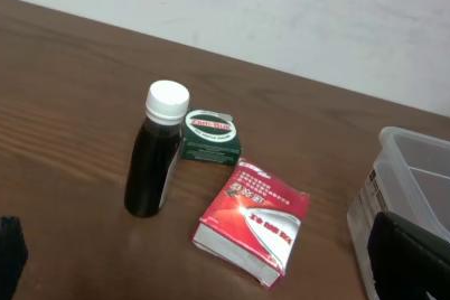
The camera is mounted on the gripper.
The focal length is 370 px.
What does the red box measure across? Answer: Roughly 2.6 inches
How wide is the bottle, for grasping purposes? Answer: Roughly 1.4 inches
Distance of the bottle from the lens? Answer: Roughly 10.4 inches
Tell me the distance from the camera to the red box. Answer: Roughly 10.6 inches
